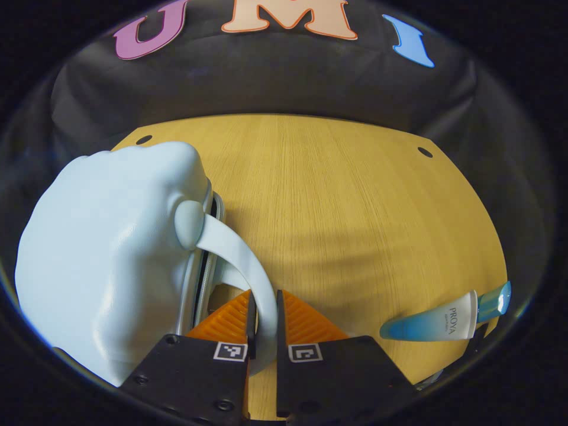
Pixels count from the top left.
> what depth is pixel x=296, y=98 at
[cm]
Somewhere near 45.8 cm.
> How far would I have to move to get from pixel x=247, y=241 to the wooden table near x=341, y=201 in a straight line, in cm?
It comes to 15.4 cm.
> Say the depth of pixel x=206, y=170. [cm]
It's about 30.8 cm away.
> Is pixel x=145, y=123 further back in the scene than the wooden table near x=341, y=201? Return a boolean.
True
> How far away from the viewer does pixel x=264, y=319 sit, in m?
0.103 m, roughly.
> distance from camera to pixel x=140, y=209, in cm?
I'd say 8.8 cm.
